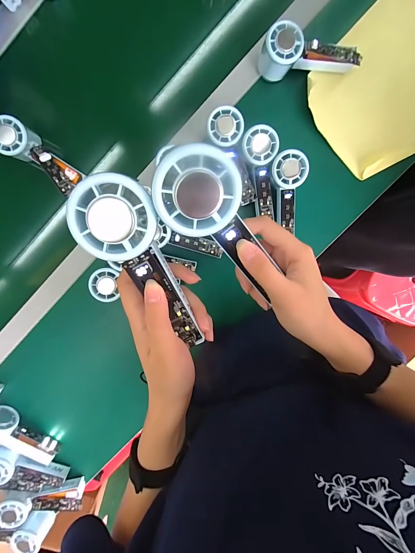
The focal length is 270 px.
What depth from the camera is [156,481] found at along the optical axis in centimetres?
25.5

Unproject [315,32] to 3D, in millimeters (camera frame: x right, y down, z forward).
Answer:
(181, -406, 448)

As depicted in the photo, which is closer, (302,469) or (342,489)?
(342,489)

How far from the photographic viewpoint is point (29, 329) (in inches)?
20.71

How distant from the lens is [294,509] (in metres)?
0.185

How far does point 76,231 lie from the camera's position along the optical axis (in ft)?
0.593

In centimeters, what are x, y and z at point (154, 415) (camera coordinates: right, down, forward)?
(-4.7, 12.5, 24.1)

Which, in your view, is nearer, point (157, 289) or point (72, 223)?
point (72, 223)

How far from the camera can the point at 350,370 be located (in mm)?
252

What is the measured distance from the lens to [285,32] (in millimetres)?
396

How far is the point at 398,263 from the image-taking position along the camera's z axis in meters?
0.621

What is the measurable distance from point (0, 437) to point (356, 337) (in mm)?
645

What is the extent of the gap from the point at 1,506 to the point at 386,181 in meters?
0.930

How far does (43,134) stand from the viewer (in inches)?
24.09

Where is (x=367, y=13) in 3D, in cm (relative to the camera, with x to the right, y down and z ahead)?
(26.4, -43.6, 44.5)

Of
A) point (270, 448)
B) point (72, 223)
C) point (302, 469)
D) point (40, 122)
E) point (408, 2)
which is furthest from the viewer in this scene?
point (40, 122)

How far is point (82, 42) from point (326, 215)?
64.4 cm

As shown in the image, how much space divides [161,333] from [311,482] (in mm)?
155

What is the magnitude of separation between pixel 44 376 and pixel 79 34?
732mm

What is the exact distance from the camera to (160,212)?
0.177 m

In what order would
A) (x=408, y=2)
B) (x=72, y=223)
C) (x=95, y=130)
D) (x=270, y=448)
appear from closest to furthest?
(x=72, y=223)
(x=270, y=448)
(x=408, y=2)
(x=95, y=130)

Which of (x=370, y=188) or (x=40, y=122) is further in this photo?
(x=40, y=122)

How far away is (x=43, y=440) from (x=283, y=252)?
1.986 ft
